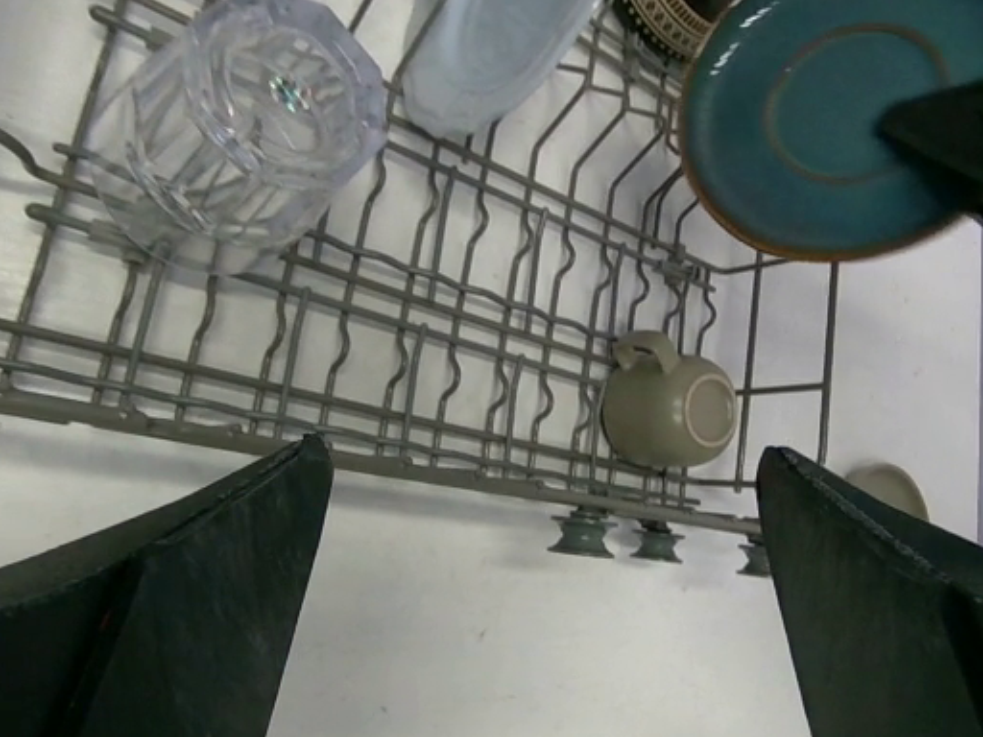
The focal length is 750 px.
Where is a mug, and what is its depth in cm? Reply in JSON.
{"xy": [671, 402], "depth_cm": 39.5}
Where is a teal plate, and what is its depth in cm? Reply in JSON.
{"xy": [884, 18], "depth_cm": 29.4}
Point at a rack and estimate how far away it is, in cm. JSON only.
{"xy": [434, 331], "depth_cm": 37.1}
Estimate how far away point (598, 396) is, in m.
0.43
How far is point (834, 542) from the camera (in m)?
0.11
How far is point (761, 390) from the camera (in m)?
0.51
